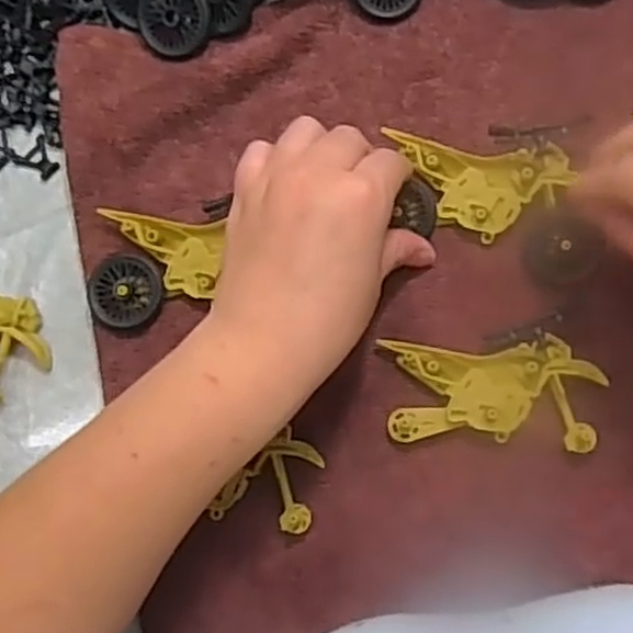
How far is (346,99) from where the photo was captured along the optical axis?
41.9cm

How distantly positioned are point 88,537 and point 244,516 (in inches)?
3.57

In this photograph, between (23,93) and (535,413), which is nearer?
(535,413)

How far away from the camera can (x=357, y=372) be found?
393mm

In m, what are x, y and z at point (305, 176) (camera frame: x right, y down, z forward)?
(-0.004, -0.056, 0.330)

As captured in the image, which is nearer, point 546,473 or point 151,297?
point 546,473

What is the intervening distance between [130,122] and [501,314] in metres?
0.210

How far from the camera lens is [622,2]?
0.413m

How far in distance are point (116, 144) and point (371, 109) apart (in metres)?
0.130

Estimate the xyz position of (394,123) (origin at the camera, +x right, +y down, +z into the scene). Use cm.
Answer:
(4.1, -9.8, 41.5)

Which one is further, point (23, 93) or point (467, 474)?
point (23, 93)

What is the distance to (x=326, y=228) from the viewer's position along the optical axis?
31.6cm

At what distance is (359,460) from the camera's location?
383mm

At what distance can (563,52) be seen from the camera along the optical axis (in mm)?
413

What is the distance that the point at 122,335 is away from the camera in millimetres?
411

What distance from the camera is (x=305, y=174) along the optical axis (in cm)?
33.1

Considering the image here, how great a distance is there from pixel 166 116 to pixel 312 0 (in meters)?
0.097

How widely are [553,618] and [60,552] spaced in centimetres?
19.4

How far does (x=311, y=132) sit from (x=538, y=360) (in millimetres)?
150

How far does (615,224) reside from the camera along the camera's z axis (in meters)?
0.325

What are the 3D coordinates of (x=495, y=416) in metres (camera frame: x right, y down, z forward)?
(0.086, 0.048, 0.372)
